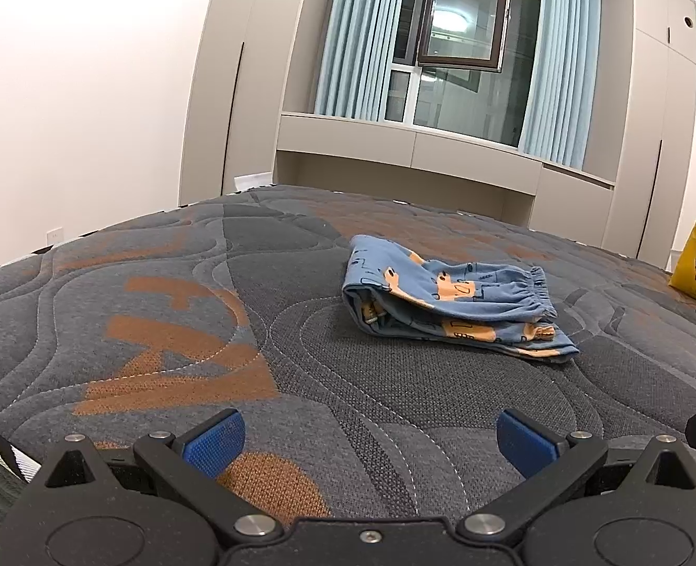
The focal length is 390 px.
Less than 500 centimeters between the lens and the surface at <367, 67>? Yes
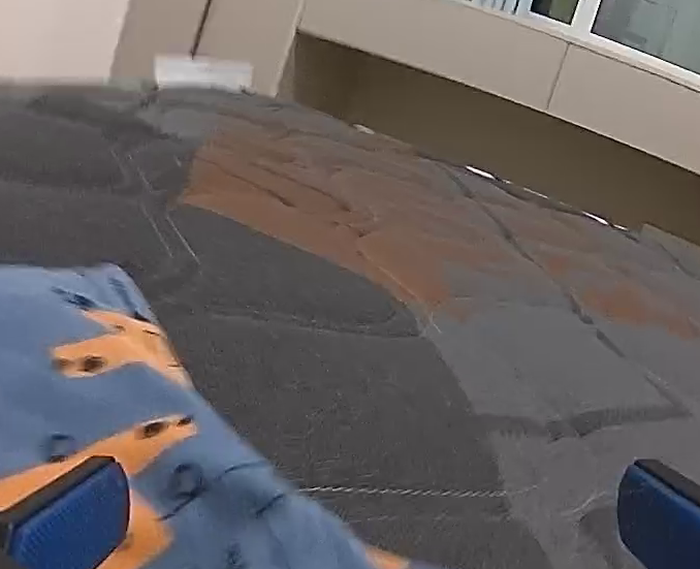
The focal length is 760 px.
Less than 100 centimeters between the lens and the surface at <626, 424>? Yes
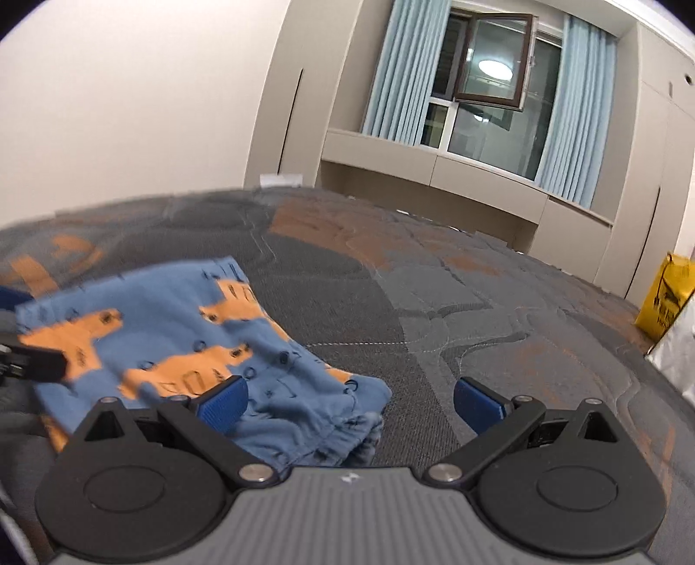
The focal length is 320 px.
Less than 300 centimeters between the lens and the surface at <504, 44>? Yes
